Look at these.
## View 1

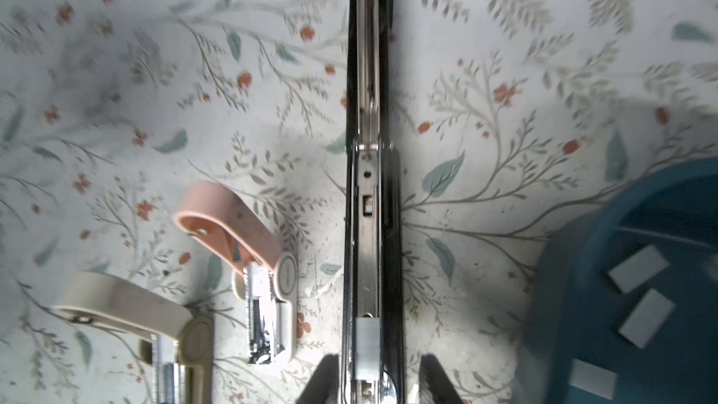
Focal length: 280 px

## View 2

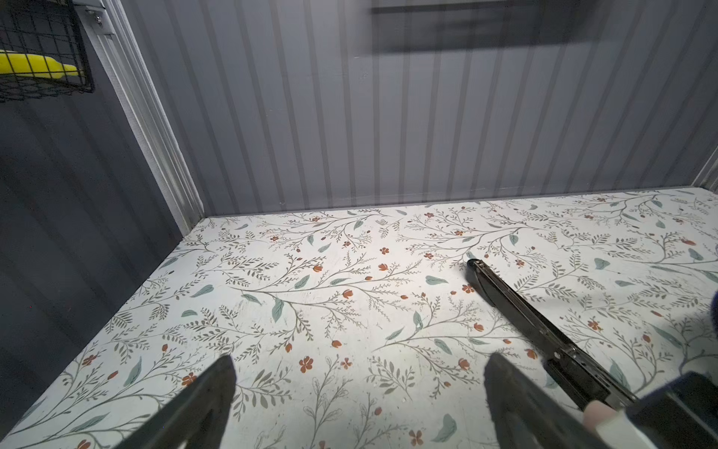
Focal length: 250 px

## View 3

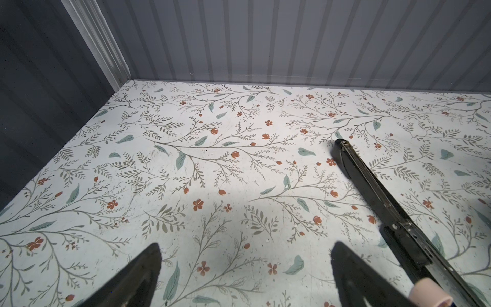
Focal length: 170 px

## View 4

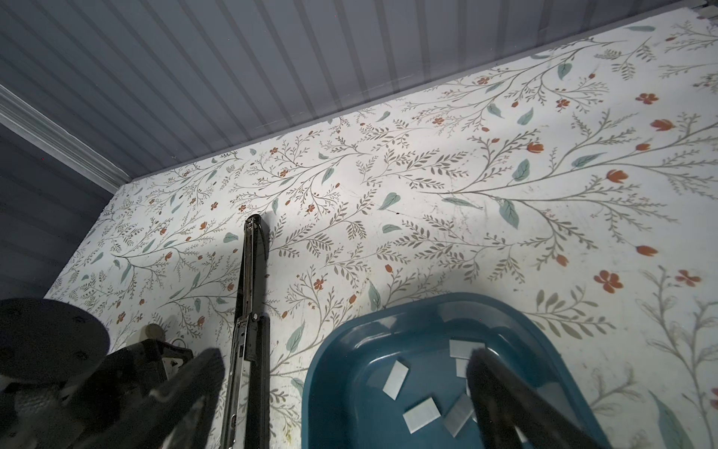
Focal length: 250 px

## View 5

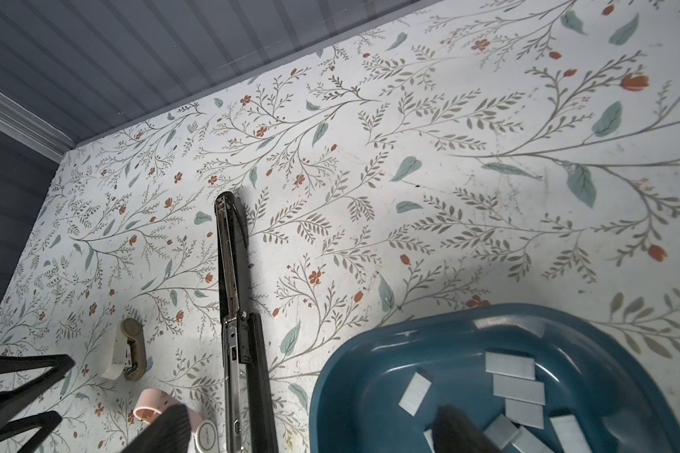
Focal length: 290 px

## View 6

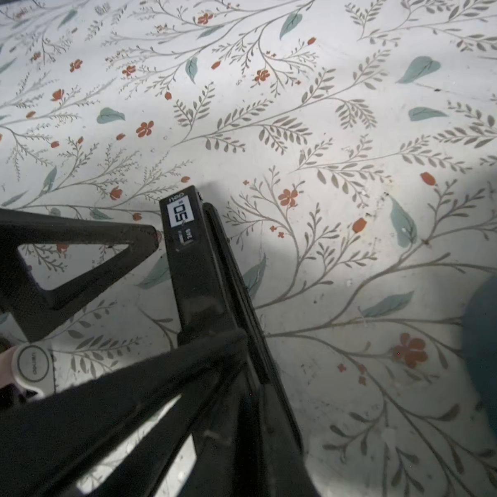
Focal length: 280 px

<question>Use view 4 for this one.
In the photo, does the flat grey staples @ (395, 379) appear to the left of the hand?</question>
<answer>No</answer>
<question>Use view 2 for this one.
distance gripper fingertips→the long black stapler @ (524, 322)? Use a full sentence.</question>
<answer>The distance separating the long black stapler @ (524, 322) from the fingertips is 10.9 in.</answer>
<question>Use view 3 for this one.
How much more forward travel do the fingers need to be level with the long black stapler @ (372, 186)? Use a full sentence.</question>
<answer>The approach-axis offset between the TCP and the long black stapler @ (372, 186) is 5.4 in.</answer>
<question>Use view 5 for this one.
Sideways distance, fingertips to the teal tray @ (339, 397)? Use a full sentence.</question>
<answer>Laterally, the teal tray @ (339, 397) lies away from the gripper tips by 0.8 in to the right.</answer>
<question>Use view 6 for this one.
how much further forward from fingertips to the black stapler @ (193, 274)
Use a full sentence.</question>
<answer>Depth-wise, along the approach, the black stapler @ (193, 274) lies in front of the fingers by 2.1 in.</answer>
